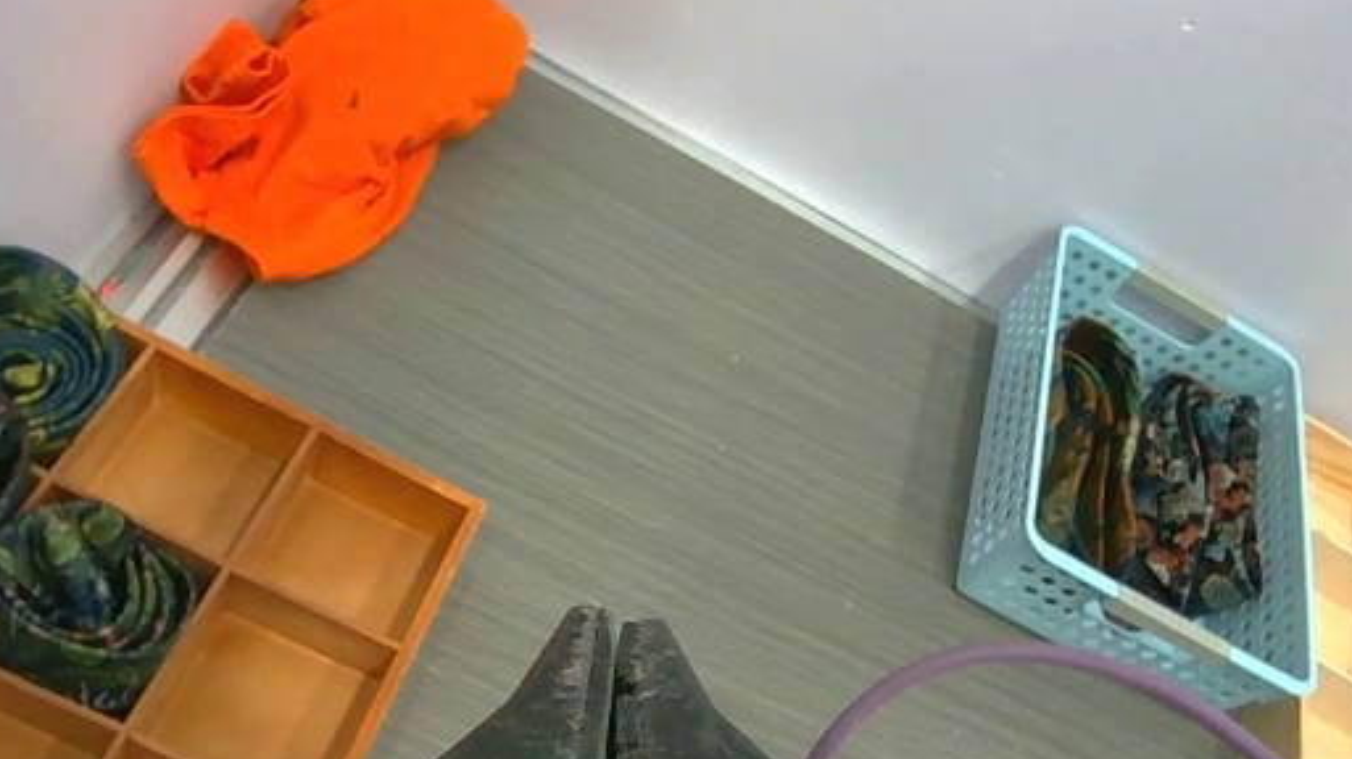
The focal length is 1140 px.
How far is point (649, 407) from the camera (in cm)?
68.6
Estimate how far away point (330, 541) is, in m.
0.566
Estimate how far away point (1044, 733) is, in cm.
67.8
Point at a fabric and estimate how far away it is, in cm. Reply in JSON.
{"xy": [291, 156], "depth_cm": 64.7}
